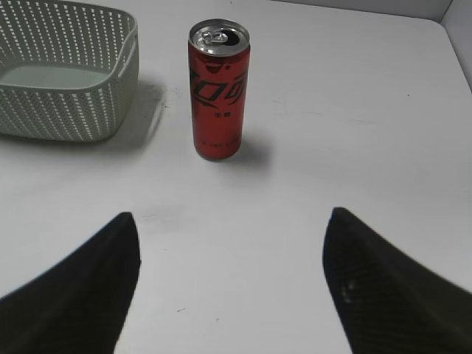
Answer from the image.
<question>Say the move that gets the fingers lined up with the basket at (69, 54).
(A) 20 cm left, then 1 cm up (B) 20 cm right, then 1 cm up</question>
<answer>A</answer>
<question>Ignoring left-right and up-down, how far ahead of the fingers along the tool axis is the basket?
(A) 39 cm (B) 21 cm</question>
<answer>A</answer>
